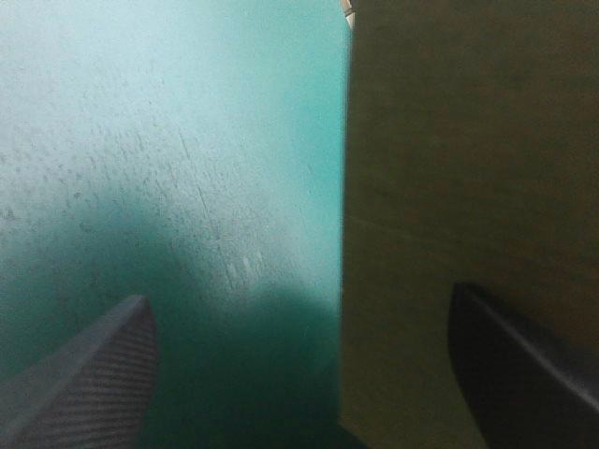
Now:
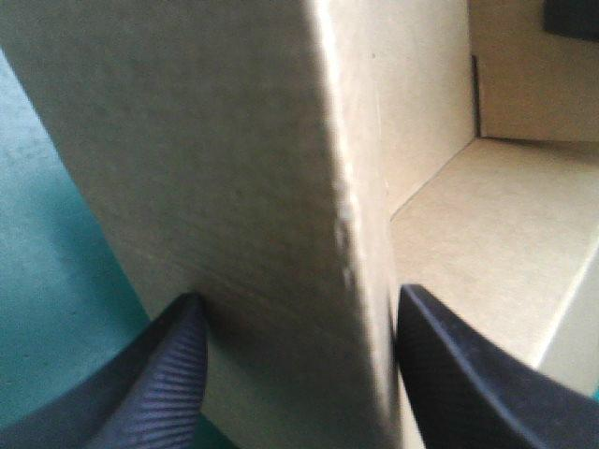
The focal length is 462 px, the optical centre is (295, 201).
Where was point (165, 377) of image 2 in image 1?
on the gripper
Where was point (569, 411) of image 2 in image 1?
on the gripper
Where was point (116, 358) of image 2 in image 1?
on the gripper
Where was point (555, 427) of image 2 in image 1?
on the gripper
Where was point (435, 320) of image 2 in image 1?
on the gripper
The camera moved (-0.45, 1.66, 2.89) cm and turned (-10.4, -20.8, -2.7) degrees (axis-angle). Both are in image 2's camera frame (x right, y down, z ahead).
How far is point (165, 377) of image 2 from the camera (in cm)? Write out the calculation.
Same point in image 1: it moves with the camera, so can't triangulate
Depth ≈ 8.6 cm
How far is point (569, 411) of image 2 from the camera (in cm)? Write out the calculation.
Same point in image 1: it moves with the camera, so can't triangulate
Depth ≈ 6.5 cm
